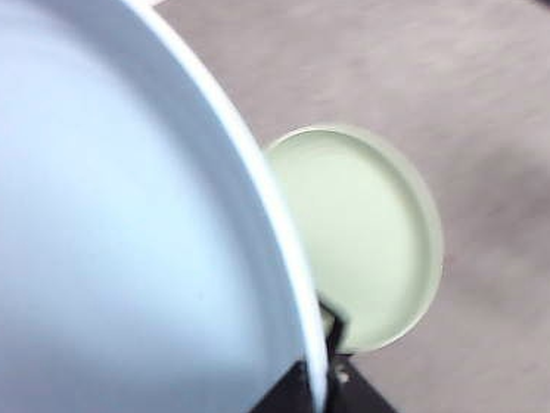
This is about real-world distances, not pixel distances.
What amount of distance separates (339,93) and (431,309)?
0.311 meters

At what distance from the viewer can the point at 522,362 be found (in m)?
0.602

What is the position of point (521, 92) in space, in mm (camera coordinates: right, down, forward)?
(308, -143, 828)

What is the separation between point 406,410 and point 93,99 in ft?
1.601

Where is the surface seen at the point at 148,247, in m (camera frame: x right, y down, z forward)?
(-0.030, 0.010, 0.163)

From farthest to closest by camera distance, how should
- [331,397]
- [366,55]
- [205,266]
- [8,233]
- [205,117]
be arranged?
[366,55], [8,233], [205,266], [205,117], [331,397]

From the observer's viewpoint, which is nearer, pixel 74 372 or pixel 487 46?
pixel 74 372

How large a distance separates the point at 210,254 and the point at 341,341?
16.75 inches

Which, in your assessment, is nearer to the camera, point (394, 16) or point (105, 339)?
point (105, 339)

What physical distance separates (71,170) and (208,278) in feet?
0.144

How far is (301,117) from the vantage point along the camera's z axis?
80.0 cm

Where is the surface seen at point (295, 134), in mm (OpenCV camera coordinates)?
(18, -61, 571)

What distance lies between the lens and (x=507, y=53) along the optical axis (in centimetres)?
87.3

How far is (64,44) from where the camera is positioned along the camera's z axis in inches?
6.46

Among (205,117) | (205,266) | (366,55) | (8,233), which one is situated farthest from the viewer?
(366,55)

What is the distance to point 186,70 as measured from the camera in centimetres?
12.8

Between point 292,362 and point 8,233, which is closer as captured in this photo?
point 292,362

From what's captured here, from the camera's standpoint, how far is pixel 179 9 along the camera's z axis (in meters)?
0.924

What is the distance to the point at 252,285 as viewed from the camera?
5.98 inches

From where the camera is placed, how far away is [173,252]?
160 millimetres

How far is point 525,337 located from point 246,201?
1.794 ft

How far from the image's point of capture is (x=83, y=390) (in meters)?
0.175

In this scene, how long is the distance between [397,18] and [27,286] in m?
0.823
